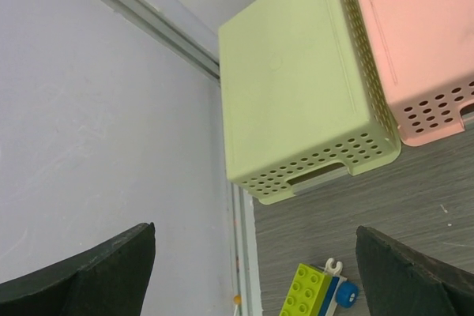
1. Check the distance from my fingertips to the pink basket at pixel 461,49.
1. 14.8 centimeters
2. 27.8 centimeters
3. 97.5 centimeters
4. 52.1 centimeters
2.
